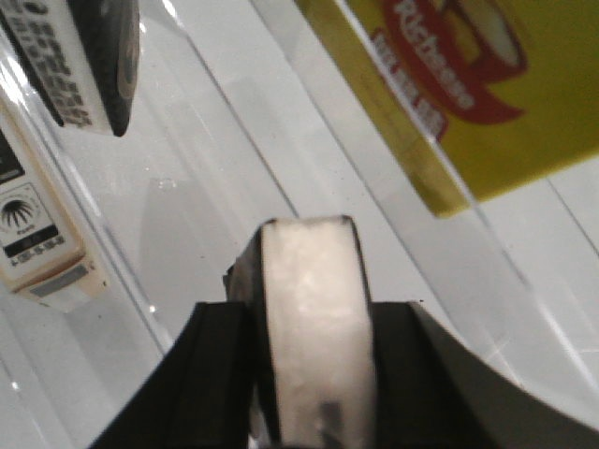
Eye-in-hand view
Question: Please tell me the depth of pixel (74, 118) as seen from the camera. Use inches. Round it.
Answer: 6in.

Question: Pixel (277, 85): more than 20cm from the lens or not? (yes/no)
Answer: yes

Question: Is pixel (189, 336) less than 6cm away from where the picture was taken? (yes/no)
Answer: no

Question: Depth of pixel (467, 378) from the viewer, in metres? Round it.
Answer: Approximately 0.08m.

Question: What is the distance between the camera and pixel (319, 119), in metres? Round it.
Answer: 0.28m.

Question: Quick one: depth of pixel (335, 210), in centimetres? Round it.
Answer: Roughly 27cm.

